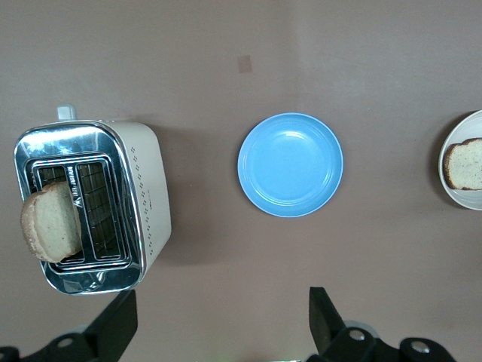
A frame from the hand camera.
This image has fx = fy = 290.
Of the plate at pixel (290,160) and the slice, which is closer to the fingertips on the gripper? -> The slice
To put the toaster where the plate at pixel (290,160) is, should it go right or left in the photo? -> Right
Suppose the toaster doesn't move. Would the plate at pixel (290,160) have to travel farther from the camera or closer to the camera to reach it? -> Closer
If the gripper has to get away from the toaster, which way should it move vertically in the image, down or up? -> Down
